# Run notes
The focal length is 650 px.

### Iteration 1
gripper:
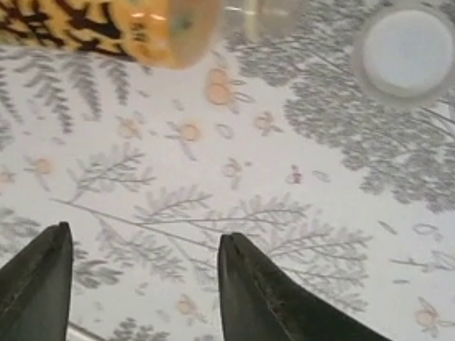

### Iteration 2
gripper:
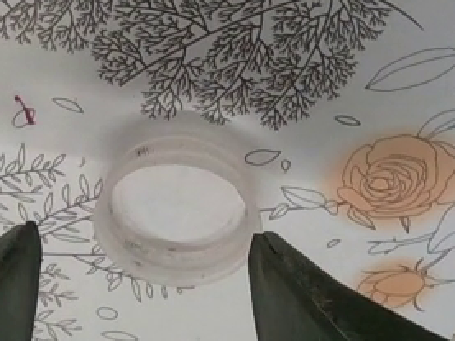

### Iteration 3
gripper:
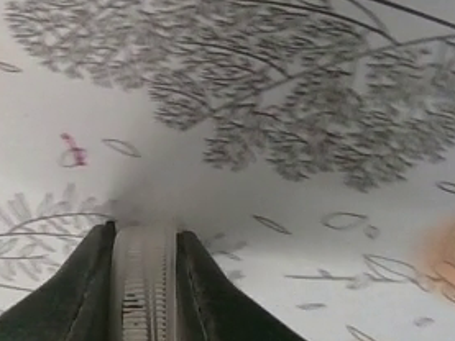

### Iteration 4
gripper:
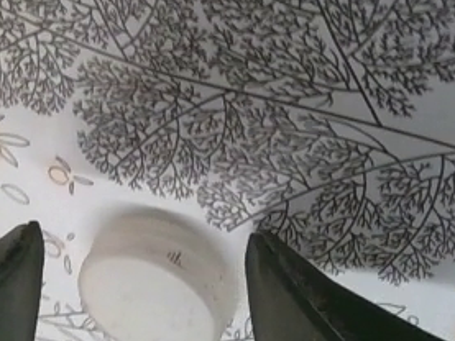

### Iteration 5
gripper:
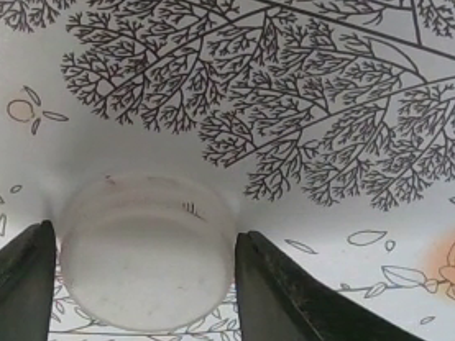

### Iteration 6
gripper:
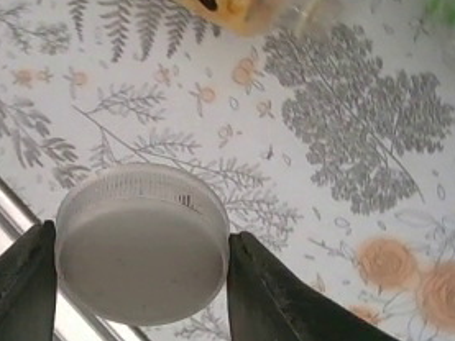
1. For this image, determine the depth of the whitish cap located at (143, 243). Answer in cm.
~13.7 cm
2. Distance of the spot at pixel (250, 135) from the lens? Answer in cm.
~40.4 cm
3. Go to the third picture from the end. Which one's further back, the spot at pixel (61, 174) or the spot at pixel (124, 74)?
the spot at pixel (61, 174)
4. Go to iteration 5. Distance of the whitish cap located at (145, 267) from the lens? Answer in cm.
~13.6 cm
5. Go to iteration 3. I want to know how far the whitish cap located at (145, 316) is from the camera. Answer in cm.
~12.8 cm
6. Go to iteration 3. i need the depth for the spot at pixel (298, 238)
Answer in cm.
~14.5 cm
